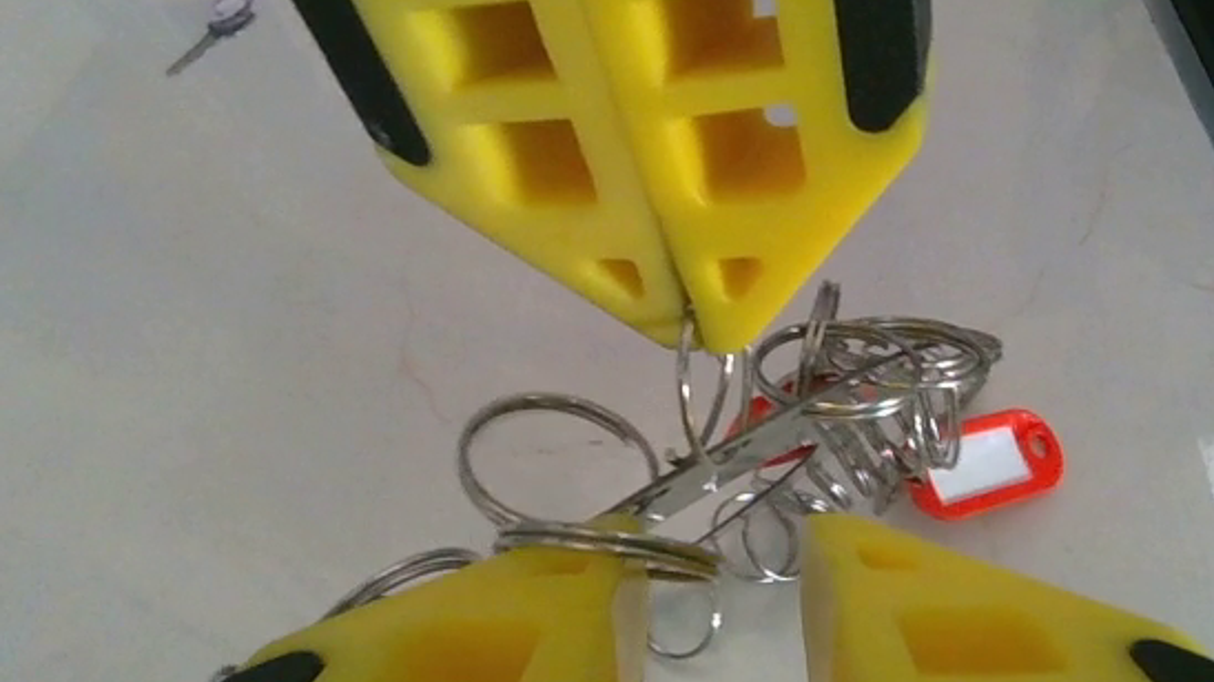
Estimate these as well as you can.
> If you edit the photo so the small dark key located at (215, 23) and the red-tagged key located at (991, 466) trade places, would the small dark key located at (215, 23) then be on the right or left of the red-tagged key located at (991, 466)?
right
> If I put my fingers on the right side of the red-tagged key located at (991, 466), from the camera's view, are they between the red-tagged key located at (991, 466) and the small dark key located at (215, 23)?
no
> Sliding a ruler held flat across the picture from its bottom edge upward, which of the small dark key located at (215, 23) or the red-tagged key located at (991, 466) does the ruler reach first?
the red-tagged key
